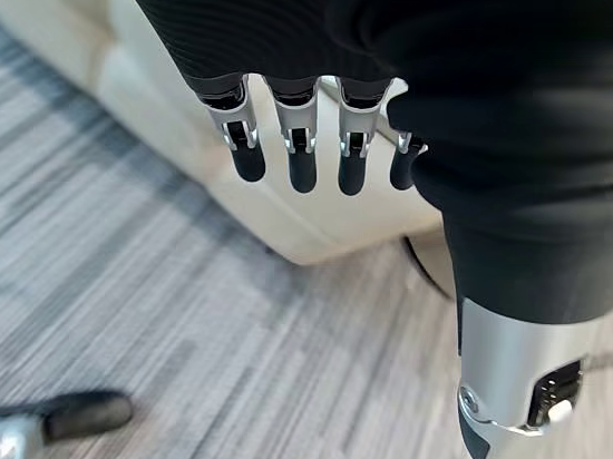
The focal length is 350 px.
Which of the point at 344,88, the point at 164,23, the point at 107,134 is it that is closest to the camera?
the point at 164,23

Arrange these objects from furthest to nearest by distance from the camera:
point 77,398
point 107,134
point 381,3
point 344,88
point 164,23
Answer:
point 107,134, point 77,398, point 344,88, point 164,23, point 381,3

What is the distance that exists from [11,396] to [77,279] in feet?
0.561

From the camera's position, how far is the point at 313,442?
2.161ft

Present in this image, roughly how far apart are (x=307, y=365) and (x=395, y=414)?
0.272 metres

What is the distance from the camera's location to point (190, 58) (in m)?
0.089

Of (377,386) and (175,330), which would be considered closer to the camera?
(175,330)

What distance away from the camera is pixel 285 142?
0.574 feet

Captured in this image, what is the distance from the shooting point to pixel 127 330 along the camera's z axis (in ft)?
1.833

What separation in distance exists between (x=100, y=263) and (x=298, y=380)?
0.409 metres

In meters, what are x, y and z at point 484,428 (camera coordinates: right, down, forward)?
(0.039, 0.043, 0.071)

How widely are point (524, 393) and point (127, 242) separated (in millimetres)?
641

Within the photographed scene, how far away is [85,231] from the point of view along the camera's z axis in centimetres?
57.9

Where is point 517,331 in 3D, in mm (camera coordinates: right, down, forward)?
(36, 17, 56)

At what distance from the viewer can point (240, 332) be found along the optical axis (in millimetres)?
648

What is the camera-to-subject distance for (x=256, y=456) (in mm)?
600

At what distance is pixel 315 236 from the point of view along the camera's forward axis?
570 millimetres

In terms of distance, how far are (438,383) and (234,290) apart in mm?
604

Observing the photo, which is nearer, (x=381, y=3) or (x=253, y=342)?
(x=381, y=3)

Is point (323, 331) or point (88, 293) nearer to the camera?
point (88, 293)

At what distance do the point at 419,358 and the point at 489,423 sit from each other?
0.881 metres

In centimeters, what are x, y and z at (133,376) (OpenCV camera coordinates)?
(-26.8, 22.8, 54.2)

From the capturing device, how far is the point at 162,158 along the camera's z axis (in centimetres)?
67.7
